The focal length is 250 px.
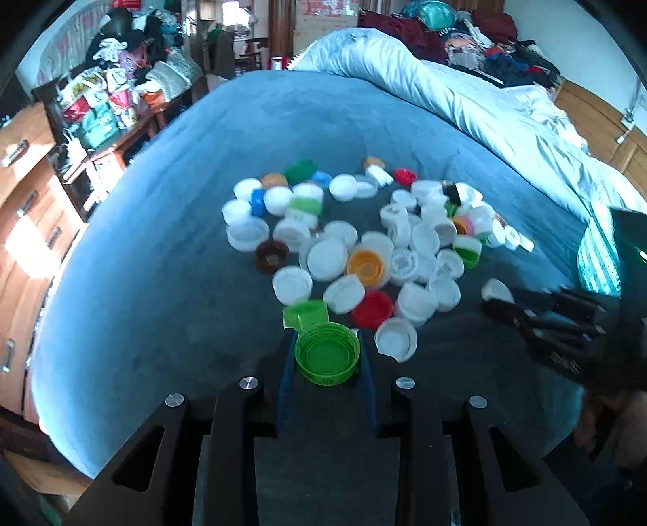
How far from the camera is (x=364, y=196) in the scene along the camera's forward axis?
0.932 ft

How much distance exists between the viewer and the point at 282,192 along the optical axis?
242 mm

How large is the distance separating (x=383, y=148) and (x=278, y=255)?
30.3 cm

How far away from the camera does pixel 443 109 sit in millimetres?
545

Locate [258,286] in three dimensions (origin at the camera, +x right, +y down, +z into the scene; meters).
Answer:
(-0.054, 0.010, 0.197)

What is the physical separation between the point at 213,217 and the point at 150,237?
0.08 m

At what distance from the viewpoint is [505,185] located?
386 mm

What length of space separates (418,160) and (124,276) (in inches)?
17.92

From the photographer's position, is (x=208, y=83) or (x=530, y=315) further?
(x=208, y=83)

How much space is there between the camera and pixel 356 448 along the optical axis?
0.419ft

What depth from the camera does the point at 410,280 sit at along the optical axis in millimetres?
201

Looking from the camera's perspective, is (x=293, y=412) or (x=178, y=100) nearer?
(x=293, y=412)

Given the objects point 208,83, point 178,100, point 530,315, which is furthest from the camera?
point 208,83

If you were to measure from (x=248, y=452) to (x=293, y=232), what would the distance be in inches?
7.03

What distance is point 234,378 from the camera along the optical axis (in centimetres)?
15.0

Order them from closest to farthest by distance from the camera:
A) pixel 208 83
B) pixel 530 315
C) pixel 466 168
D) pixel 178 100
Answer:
1. pixel 530 315
2. pixel 466 168
3. pixel 178 100
4. pixel 208 83

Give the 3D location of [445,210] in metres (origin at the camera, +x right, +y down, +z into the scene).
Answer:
(0.136, -0.072, 0.250)

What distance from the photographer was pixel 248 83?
680 millimetres

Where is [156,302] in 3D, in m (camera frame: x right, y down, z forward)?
(-0.146, 0.024, 0.179)

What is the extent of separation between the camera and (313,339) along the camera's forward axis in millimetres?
115

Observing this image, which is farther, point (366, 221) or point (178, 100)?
point (178, 100)

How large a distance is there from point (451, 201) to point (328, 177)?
0.15 metres

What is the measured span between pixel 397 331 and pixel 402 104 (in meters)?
0.75
